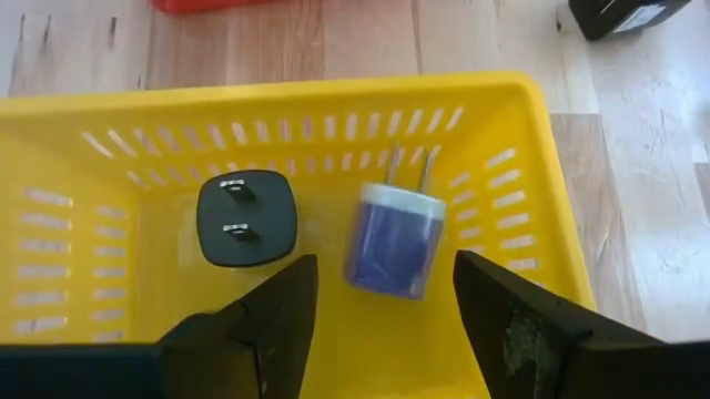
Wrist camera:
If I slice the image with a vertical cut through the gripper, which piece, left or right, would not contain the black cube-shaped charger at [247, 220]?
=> Right.
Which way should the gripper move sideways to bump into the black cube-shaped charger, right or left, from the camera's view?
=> Left.
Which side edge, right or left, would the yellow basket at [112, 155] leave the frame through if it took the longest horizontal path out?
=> Right.
